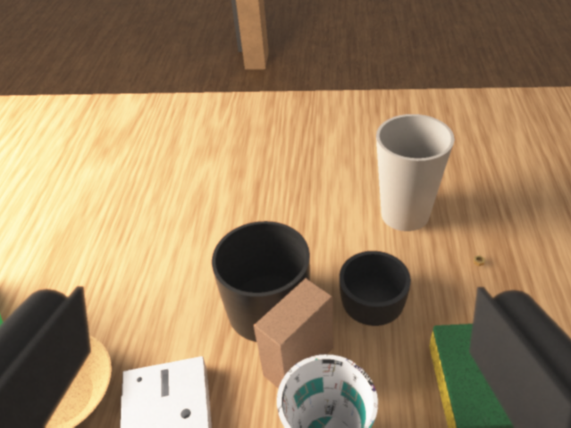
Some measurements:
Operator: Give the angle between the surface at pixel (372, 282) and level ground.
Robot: ~0 degrees
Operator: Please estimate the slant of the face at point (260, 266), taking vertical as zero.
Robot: ~3 degrees
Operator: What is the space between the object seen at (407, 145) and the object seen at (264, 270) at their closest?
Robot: ~11.3 cm
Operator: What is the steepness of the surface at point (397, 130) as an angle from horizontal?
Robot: ~84 degrees
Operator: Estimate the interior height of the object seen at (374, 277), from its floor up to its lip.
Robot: ~3.1 cm
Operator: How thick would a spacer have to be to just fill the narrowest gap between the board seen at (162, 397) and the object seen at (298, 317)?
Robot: ~4.8 cm
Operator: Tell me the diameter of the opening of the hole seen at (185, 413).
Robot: ~0.9 cm
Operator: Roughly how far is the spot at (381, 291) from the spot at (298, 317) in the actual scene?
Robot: ~13.3 cm
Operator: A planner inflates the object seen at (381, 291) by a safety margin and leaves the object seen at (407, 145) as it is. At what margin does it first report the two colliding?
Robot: ~6.1 cm
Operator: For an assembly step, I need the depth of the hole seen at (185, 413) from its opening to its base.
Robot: ~1.1 cm
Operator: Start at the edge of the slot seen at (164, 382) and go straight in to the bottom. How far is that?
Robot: ~0.8 cm
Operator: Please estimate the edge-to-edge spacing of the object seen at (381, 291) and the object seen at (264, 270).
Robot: ~2.7 cm
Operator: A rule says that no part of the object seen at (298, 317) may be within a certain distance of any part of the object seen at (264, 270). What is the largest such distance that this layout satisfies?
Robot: ~0.5 cm
